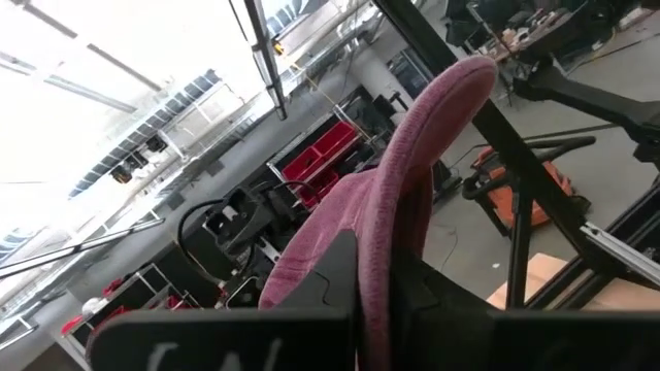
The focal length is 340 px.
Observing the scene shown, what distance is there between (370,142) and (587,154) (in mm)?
2922

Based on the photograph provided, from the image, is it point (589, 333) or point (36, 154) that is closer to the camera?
point (589, 333)

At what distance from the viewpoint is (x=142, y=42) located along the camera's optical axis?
9.813ft

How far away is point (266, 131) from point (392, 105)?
1.923m

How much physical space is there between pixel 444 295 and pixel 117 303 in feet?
20.234

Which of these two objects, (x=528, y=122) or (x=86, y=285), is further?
(x=86, y=285)

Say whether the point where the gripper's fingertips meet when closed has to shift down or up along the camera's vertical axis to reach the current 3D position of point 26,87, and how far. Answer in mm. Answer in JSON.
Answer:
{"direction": "up", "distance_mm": 793}

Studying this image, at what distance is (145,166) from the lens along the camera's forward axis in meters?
4.425

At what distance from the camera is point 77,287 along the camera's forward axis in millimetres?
4687

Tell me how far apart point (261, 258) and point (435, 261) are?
2.974 m

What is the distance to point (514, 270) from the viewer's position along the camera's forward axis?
1.852 ft

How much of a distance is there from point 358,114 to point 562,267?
4.684 m

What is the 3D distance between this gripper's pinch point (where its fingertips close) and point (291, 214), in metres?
0.327

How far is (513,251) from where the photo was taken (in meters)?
0.570

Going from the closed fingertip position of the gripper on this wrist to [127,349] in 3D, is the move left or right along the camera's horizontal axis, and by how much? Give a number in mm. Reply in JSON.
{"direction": "left", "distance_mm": 32}

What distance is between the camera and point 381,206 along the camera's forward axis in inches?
3.18

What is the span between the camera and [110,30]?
265.1 cm

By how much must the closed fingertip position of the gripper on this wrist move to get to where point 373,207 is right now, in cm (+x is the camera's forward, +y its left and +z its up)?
(-2.8, 0.0, 1.4)

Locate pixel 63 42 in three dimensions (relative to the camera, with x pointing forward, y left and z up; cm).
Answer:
(245.6, 200.4, 108.4)

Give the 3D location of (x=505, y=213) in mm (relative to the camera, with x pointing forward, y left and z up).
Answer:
(2485, -1296, -191)

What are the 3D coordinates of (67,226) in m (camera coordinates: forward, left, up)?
(4.168, 3.349, -0.478)

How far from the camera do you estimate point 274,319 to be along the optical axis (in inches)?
1.34

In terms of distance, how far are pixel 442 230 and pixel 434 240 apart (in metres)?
0.147

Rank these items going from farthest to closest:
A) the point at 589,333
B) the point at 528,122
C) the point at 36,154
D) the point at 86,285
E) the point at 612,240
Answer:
the point at 86,285, the point at 528,122, the point at 36,154, the point at 612,240, the point at 589,333

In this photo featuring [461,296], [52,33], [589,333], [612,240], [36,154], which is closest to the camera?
[589,333]

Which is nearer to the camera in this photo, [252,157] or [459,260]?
[459,260]

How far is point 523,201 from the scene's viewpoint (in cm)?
56.1
